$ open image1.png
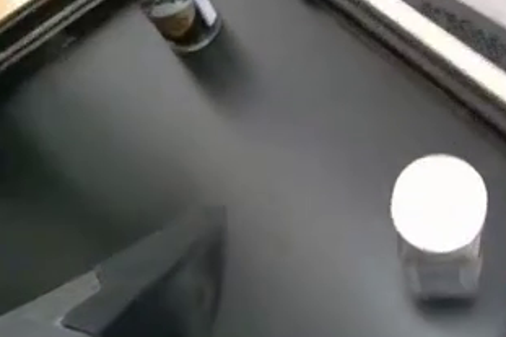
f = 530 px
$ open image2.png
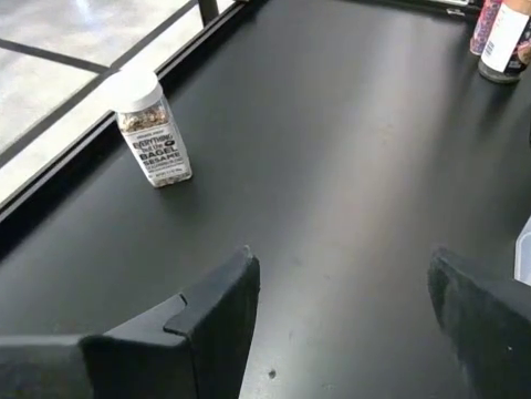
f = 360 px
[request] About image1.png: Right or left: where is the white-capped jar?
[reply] right
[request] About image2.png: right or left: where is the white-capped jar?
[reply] left
